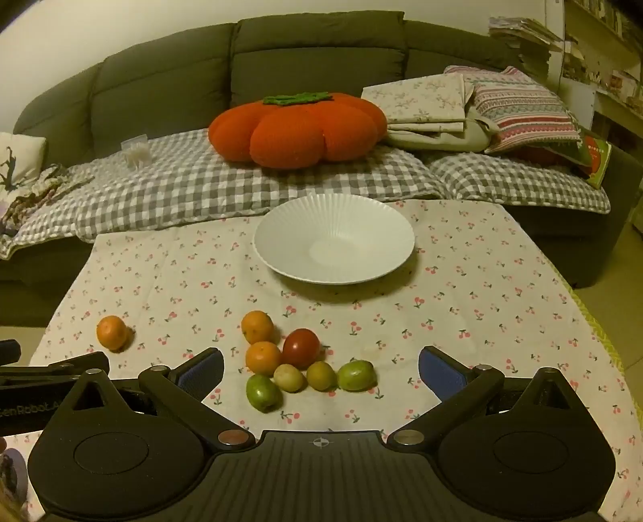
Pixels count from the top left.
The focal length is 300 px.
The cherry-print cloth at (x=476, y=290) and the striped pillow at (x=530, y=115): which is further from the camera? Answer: The striped pillow.
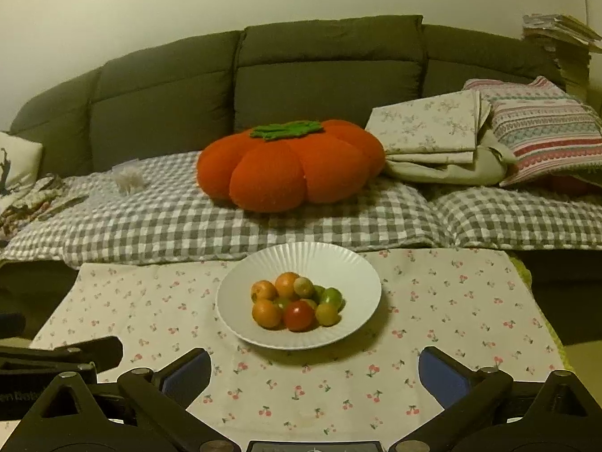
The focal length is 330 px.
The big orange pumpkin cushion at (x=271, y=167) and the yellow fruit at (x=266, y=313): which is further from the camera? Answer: The big orange pumpkin cushion.
